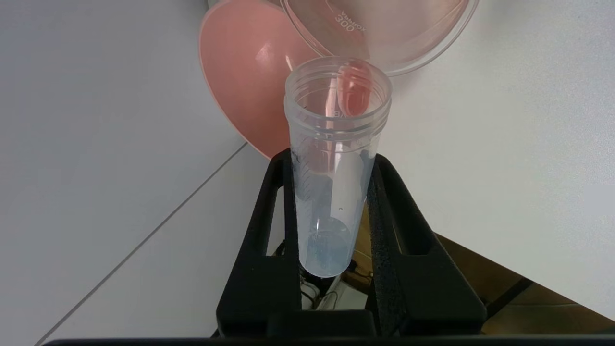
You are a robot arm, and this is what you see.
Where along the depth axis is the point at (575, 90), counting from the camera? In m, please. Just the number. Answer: 0.188
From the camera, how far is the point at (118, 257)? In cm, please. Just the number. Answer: 34.2
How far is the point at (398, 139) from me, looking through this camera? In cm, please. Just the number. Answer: 29.6
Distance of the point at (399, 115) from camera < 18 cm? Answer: Nope.
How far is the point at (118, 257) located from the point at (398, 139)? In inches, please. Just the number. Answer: 12.8
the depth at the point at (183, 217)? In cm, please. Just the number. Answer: 41.0
